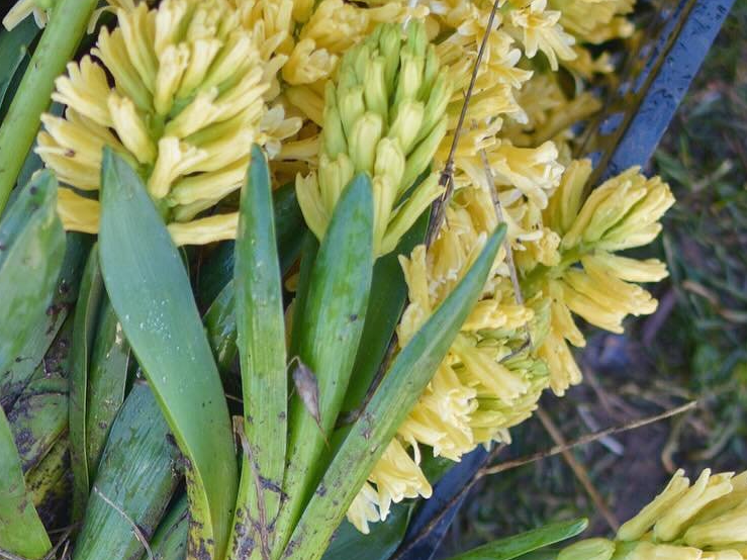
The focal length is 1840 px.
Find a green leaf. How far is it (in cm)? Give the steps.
Location: (167, 341)
Opposite edges: (105, 152), (221, 544)
Apparent span = sqrt((221 - 105)^2 + (544 - 152)^2) = 409 px
Real span: about 11.1 cm
Depth = focal length * real span / apparent span = 1840 * 11.1 / 409 = 49.9 cm
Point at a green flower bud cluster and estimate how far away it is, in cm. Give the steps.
Location: (382, 133)
Opposite edges: (376, 255), (407, 22)
Apparent span = sqrt((407 - 376)^2 + (255 - 22)^2) = 235 px
Real span: about 6.2 cm
Depth = focal length * real span / apparent span = 1840 * 6.2 / 235 = 48.5 cm
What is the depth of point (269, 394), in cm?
50.6
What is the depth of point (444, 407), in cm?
52.3
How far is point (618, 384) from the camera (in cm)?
87.3
